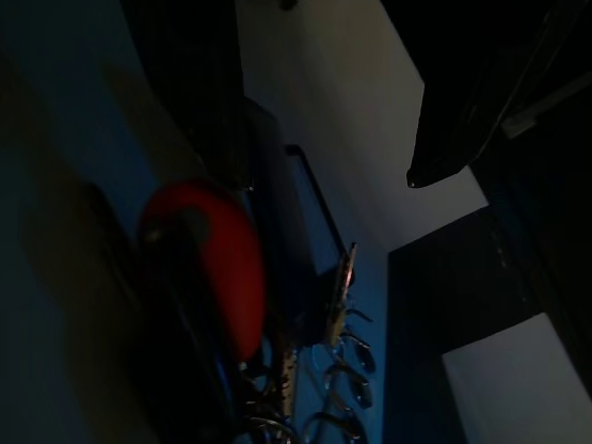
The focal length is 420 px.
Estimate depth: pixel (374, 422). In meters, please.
0.270
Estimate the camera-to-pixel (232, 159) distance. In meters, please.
0.092
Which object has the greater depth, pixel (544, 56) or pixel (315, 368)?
pixel (315, 368)
